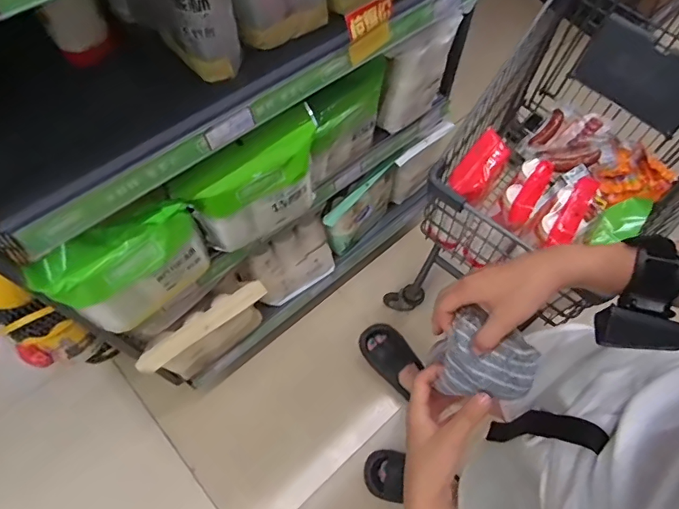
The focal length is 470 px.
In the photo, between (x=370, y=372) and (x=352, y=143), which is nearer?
(x=352, y=143)

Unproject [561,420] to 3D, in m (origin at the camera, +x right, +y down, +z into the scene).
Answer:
(0.207, 0.155, 0.420)

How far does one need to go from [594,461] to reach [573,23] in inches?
39.35

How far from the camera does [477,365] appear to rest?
419mm

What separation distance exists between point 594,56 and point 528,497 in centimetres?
99.0

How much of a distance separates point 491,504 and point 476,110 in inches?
25.90

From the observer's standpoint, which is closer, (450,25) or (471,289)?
(471,289)

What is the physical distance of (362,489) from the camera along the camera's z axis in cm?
117.1

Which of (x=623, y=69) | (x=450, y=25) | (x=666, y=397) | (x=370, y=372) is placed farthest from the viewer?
(x=370, y=372)

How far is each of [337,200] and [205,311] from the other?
0.39 meters

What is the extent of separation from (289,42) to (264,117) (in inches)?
5.31

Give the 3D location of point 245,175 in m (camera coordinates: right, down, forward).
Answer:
(-0.152, -0.128, 0.777)

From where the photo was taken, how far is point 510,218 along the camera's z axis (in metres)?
0.78

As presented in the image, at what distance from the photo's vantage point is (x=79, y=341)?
0.94 meters

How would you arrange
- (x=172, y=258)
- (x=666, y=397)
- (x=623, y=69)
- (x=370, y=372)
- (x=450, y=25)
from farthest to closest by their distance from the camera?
(x=370, y=372) > (x=623, y=69) > (x=450, y=25) > (x=172, y=258) > (x=666, y=397)

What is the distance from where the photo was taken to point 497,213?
80.9 cm

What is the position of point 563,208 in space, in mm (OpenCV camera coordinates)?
(384, -79, 770)

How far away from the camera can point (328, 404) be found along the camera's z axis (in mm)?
1286

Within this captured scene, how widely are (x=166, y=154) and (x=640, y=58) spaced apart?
3.269 ft

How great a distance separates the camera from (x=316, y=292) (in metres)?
1.29

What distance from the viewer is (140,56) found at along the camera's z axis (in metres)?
0.72

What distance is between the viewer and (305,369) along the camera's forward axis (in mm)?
1336
